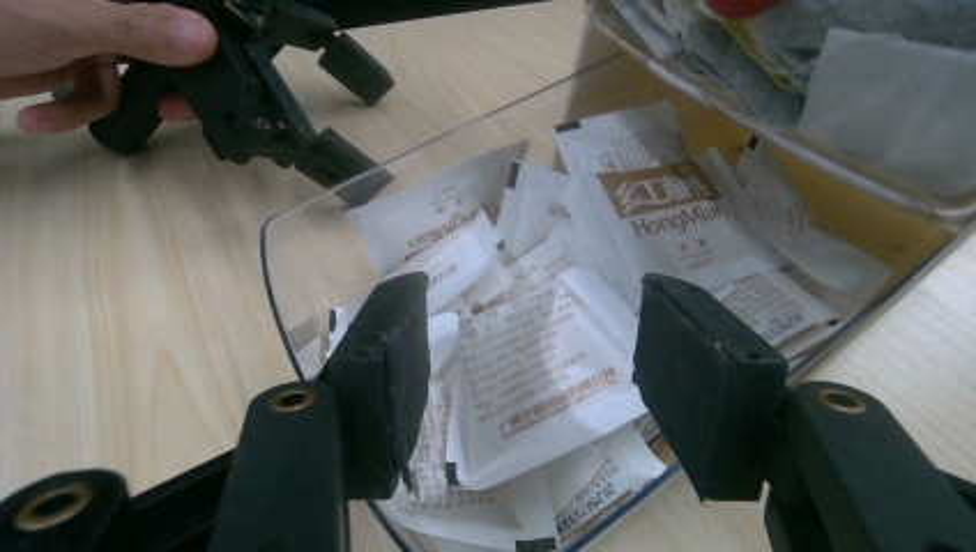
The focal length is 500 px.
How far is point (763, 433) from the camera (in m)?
0.071
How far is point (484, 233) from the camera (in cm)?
16.1
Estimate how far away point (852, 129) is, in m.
0.108
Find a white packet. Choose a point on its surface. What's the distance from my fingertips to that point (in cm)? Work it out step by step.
Where the fingertips would meet: pixel (526, 304), depth ~ 11.2 cm
White packet: pixel (410, 217), depth ~ 17.3 cm
Ahead = object depth - fingertip depth = 17.3 - 11.2 = 6.1 cm
Right of the fingertips ~ -3.5 cm
Down from the fingertips ~ -2.7 cm
Total distance = sqrt(ahead**2 + right**2 + down**2) = sqrt(6.1**2 + (-3.5)**2 + (-2.7)**2) = 7.5 cm
